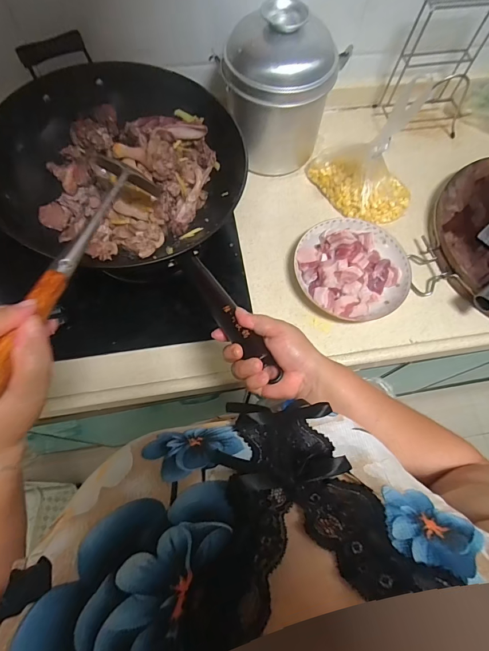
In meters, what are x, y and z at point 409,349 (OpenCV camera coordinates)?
(0.276, 0.040, 0.598)

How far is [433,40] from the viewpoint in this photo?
813 millimetres

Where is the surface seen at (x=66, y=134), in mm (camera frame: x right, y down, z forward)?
(-292, -314, 584)

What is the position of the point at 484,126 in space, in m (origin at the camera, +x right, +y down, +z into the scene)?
(0.576, -0.478, 0.855)

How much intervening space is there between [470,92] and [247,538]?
1001mm

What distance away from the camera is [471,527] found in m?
0.208

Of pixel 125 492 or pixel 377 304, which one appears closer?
pixel 125 492

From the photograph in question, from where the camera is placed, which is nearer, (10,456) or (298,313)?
(10,456)

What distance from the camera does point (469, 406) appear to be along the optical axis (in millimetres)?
1579

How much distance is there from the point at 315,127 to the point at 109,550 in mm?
744

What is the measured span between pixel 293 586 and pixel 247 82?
0.654 m

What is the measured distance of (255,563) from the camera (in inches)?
7.62

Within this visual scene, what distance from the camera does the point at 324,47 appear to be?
0.578 meters

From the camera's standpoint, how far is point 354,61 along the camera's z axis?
2.445 feet

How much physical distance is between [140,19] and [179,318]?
570 mm

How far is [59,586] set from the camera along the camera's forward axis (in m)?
0.187

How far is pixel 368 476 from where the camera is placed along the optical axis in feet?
0.806

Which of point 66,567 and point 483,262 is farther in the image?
point 483,262

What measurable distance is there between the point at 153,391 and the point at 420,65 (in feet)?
3.243

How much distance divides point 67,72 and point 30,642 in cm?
70.2

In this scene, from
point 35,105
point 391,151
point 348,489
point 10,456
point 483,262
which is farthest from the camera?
point 391,151

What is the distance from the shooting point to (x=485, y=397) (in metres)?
1.554

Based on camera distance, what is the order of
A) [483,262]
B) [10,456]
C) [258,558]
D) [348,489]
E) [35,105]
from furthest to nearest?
[483,262] → [35,105] → [10,456] → [348,489] → [258,558]
